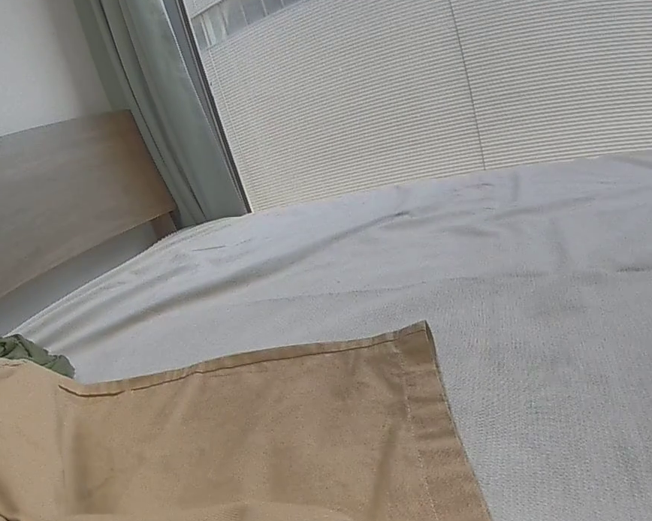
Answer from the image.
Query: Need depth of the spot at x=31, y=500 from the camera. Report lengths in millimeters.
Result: Depth: 169 mm.
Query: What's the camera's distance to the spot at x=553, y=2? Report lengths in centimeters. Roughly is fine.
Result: That's 83 cm.
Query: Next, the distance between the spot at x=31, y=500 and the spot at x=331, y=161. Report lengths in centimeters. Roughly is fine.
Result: About 113 cm, straight-line.
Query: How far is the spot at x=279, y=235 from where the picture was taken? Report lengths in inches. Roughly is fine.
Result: Roughly 31 in.
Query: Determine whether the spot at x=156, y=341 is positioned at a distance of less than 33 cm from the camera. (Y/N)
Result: N
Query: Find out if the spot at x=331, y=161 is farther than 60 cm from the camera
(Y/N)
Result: Y
